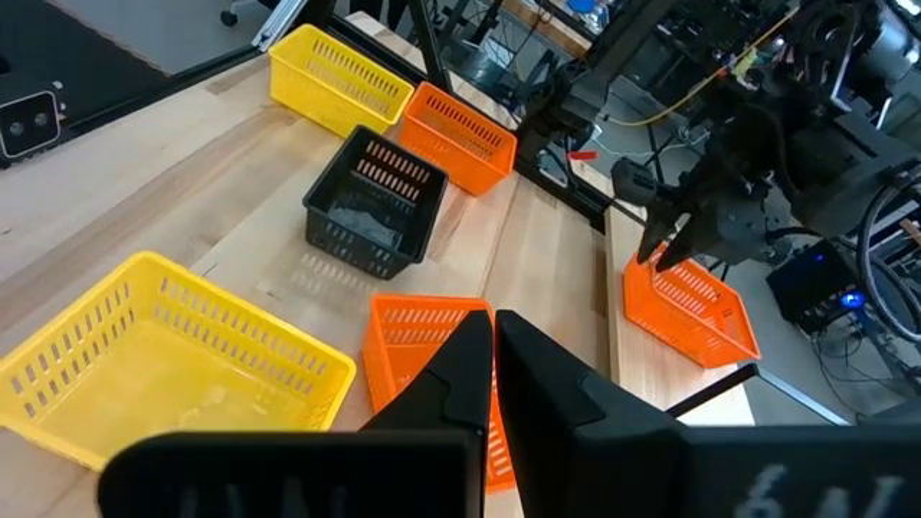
The true width of the yellow basket at (371, 94) is 15.8 cm.
Between the yellow basket at (371, 94) and the orange basket at (413, 323), the distance is 34.6 cm.
The camera sees the black basket at (371, 200) at a depth of 50.9 cm.
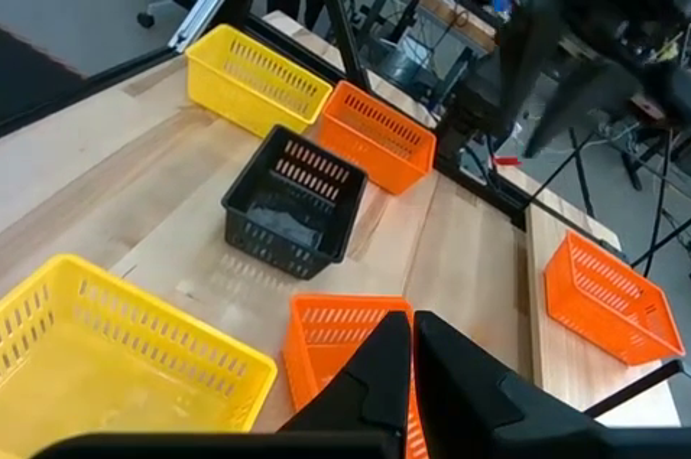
Between the black basket at (289, 202) and the yellow basket at (239, 64), the distance is 22.6 cm.
The camera sees the red-orange basket at (331, 319) at a depth of 39.4 cm.
